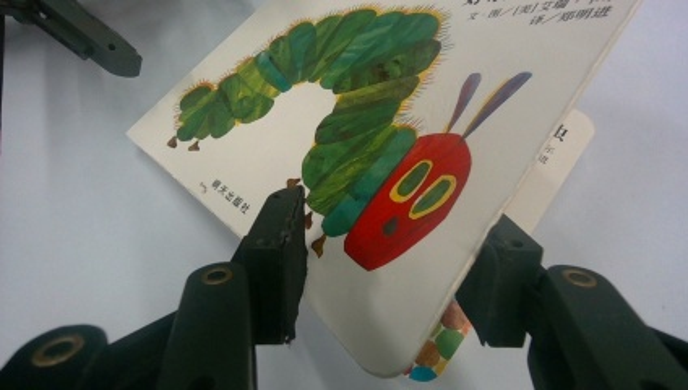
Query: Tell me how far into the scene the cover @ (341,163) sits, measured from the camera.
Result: 135mm
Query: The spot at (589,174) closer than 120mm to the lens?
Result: no
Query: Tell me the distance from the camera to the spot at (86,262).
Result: 171mm
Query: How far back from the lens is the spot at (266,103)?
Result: 178mm
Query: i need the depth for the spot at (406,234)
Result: 93mm
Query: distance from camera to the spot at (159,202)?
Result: 180mm
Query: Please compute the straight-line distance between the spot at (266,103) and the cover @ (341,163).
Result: 67mm
